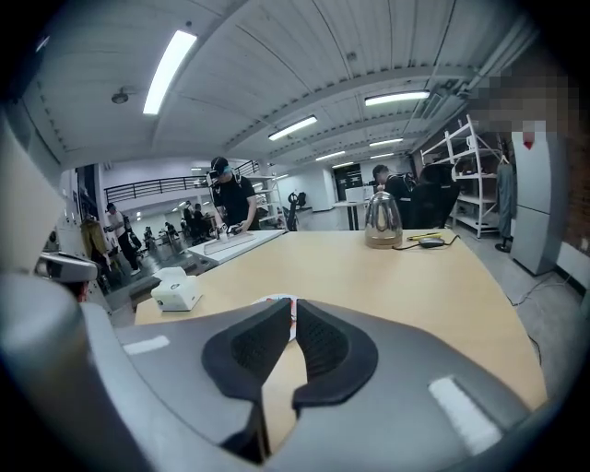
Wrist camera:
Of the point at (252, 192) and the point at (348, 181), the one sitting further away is the point at (348, 181).
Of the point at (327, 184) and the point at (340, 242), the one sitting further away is the point at (327, 184).
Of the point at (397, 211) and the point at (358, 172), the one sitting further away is the point at (358, 172).
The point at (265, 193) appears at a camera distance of 4.52 m.
